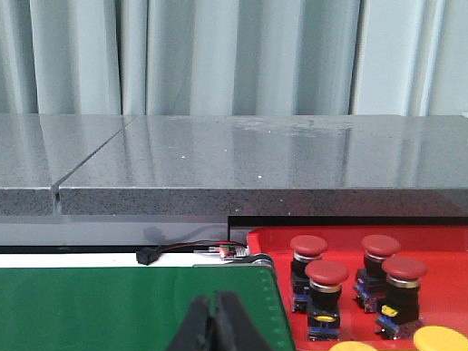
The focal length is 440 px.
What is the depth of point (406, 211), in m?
0.576
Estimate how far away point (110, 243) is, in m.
0.618
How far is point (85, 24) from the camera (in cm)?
108.0
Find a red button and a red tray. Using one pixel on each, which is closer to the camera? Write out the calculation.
Red button: at (327, 272), depth ≈ 39.9 cm
Red tray: at (461, 290), depth ≈ 51.6 cm
Compare the depths: 39.9 < 51.6
Answer: red button
